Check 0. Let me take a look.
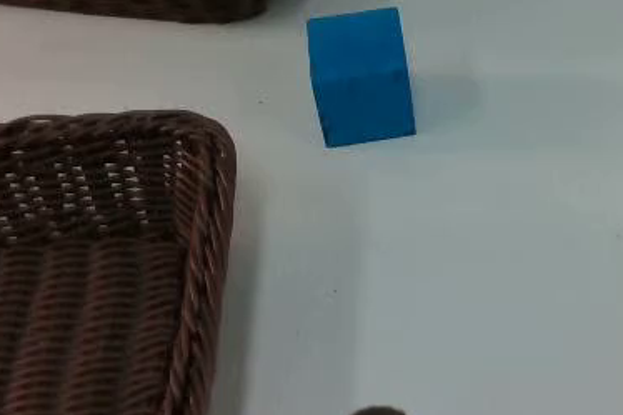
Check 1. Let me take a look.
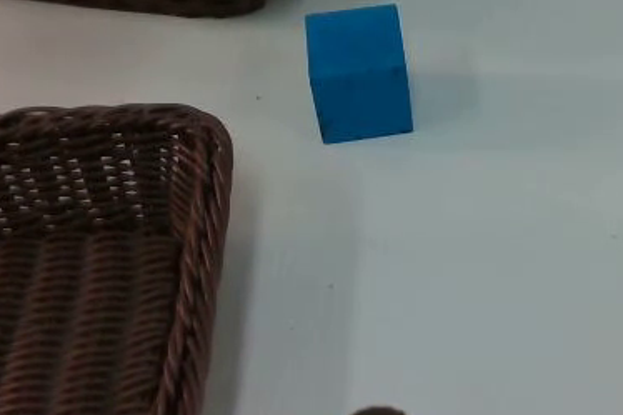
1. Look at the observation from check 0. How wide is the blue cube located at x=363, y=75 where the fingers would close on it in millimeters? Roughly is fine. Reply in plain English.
Around 48 mm across.
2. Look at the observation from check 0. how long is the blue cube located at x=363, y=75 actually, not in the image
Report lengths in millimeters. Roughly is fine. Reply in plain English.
I'd put the blue cube located at x=363, y=75 at 67 mm.
